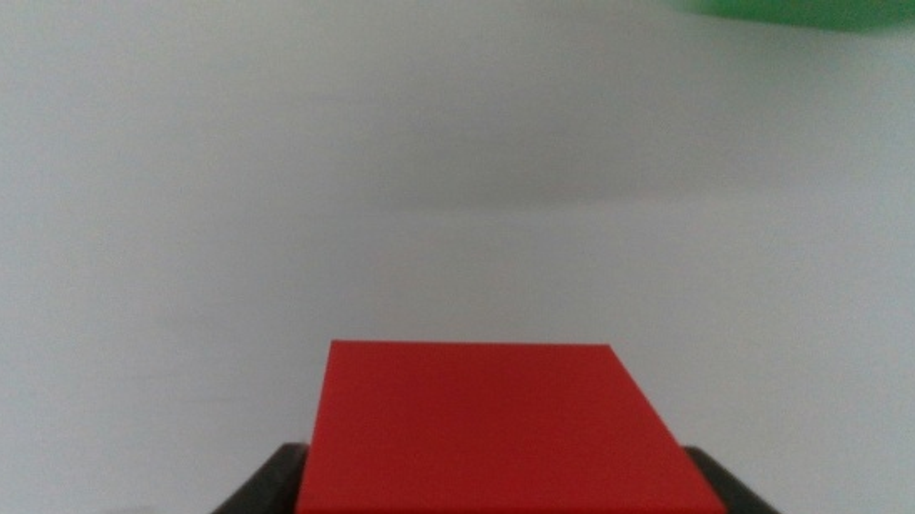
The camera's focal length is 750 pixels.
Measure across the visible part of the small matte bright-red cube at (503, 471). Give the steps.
Real size ~ 5.4 cm
Edge pixels: (304, 471), (697, 471)
Size in pixels = 697 - 304 = 393 px
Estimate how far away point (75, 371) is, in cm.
19.9
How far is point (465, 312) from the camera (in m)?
0.202
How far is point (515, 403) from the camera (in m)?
0.116
